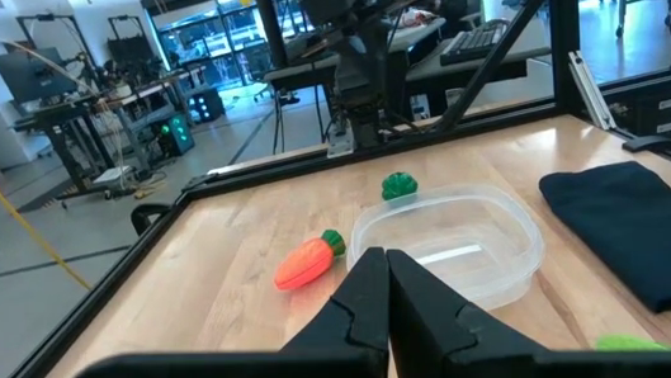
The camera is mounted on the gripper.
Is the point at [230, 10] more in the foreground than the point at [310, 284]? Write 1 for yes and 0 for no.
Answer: 0
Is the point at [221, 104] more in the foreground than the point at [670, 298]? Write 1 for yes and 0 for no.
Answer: 0
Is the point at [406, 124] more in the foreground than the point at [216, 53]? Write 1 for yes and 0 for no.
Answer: 1
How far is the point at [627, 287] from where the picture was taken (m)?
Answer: 0.322 metres
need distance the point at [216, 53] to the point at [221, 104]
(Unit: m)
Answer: 0.544 metres
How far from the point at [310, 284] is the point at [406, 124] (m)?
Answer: 0.466 metres
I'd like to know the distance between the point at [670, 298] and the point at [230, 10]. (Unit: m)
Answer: 4.770 metres
